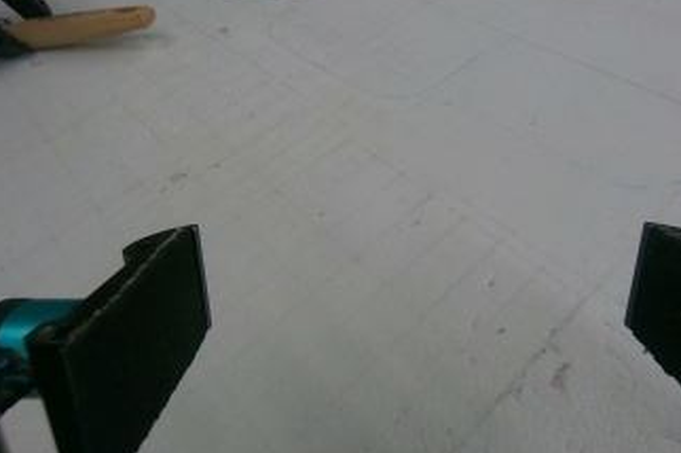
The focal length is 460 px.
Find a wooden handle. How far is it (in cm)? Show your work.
Location: (66, 28)
Endpoints: (17, 37), (153, 16)
Apparent size = √((153 - 17)² + (37 - 16)²) = 138 px
Actual size ≈ 10.2 cm
Depth = focal length · actual size / apparent size = 460 · 10.2 / 138 = 34.0 cm
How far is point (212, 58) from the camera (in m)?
0.31
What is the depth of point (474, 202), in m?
0.21
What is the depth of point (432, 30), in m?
0.30
